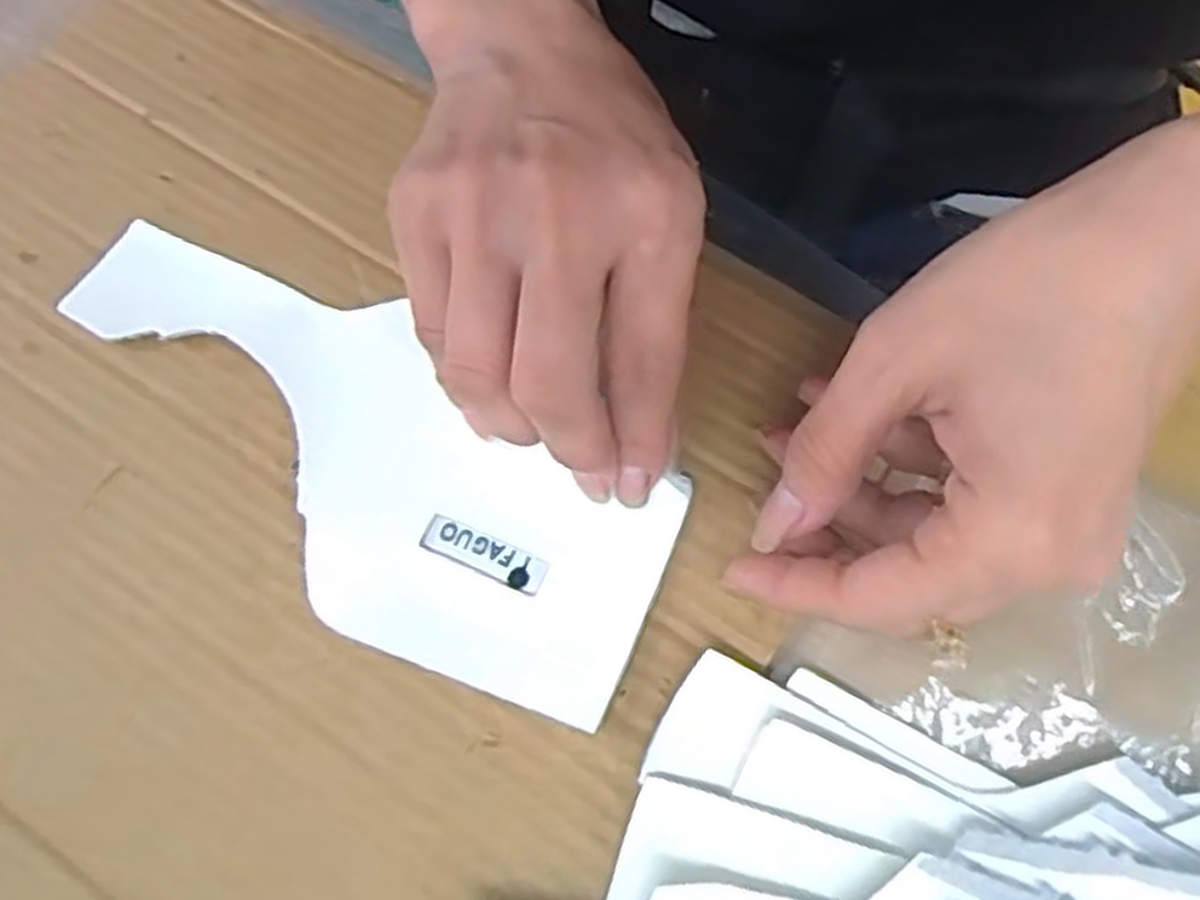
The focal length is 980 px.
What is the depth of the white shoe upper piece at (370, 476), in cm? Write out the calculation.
Edges: (76, 284), (640, 636)
Actual span ≈ 18.1 cm
Apparent span = sqrt((640 - 76)^2 + (636 - 284)^2) = 665 px
Depth = focal length * actual span / apparent span = 980 * 18.1 / 665 = 26.7 cm
